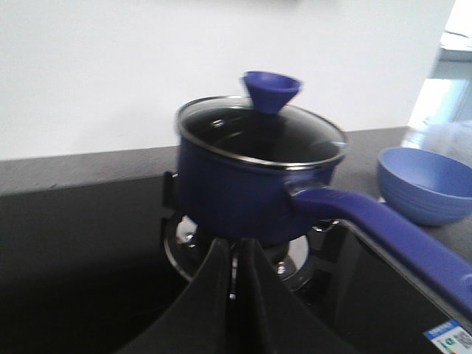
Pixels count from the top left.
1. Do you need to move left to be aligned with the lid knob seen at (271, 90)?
Nope.
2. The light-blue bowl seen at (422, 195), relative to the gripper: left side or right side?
Right.
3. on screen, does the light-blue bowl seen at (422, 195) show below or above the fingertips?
Above.
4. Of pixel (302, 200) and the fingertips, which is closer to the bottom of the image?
The fingertips.
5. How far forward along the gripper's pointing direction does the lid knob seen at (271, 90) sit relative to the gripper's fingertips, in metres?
0.214 metres.
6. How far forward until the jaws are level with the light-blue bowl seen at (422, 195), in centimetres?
31.9 centimetres.
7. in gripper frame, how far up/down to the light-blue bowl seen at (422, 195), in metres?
0.130 metres down.
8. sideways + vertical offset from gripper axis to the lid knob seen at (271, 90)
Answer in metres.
0.033 metres right, 0.021 metres up.
